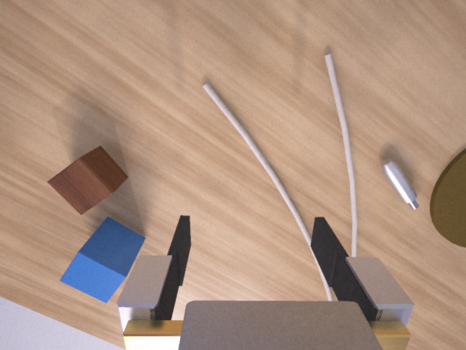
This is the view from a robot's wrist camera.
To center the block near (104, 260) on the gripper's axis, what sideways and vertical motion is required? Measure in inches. Left: 3.7 inches / down: 1.3 inches.
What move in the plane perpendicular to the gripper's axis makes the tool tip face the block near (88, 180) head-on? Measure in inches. Left: 4.0 inches / up: 0.8 inches.
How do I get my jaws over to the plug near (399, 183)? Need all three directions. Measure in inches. Right: 4.3 inches / up: 0.4 inches / forward: 1.8 inches.
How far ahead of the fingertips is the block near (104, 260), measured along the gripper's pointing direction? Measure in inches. Around 0.6 inches.
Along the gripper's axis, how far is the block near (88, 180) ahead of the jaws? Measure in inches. Around 1.0 inches.
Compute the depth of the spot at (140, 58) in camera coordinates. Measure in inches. Around 6.5 inches.
